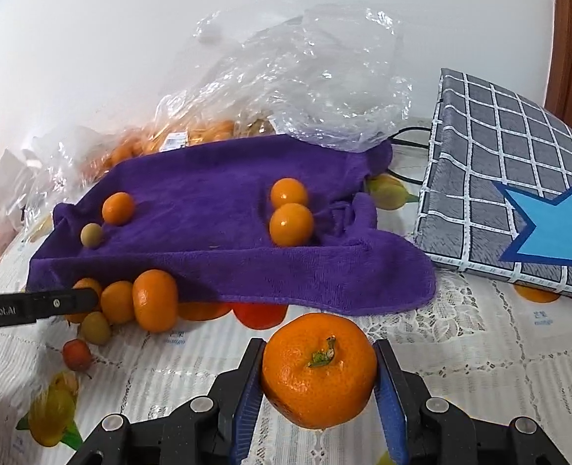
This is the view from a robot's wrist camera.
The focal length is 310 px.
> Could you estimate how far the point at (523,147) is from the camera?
The camera sees the point at (523,147) at a depth of 25.3 centimetres.
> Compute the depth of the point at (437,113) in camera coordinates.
The point at (437,113) lies at roughly 32.0 centimetres from the camera.
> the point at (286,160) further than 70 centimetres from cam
no
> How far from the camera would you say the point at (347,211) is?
The point at (347,211) has a depth from the camera of 24.4 centimetres.
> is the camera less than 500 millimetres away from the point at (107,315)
yes
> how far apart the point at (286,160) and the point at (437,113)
The point at (286,160) and the point at (437,113) sit about 19.3 centimetres from each other.
